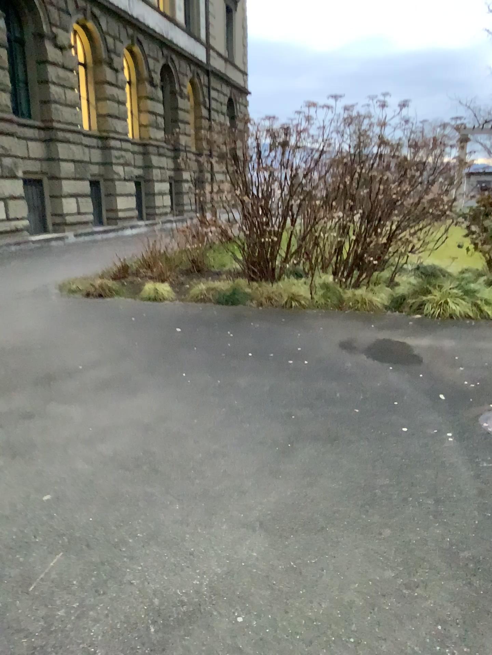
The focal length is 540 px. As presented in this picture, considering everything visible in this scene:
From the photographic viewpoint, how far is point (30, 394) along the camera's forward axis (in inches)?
159

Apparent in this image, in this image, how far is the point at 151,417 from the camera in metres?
3.70

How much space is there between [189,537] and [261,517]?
14.5 inches

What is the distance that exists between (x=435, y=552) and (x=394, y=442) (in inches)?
42.4

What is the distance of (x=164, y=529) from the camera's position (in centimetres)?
248

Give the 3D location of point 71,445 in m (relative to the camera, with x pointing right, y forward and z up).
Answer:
(-1.04, 3.26, -0.75)

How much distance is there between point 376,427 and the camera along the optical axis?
363cm

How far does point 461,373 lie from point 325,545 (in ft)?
8.89

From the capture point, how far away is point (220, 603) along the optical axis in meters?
2.04

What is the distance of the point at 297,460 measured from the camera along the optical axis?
10.4ft

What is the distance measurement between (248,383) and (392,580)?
91.3 inches

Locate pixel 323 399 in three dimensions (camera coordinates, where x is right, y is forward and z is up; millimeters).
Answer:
(589, 4102, -597)

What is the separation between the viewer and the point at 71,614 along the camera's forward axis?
197 cm

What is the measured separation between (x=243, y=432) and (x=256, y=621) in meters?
1.62

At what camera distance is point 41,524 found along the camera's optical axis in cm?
249

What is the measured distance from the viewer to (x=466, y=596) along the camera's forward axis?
2109 millimetres

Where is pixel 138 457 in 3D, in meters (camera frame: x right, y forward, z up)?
(-0.61, 3.13, -0.79)

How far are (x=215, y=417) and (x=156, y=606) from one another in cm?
178
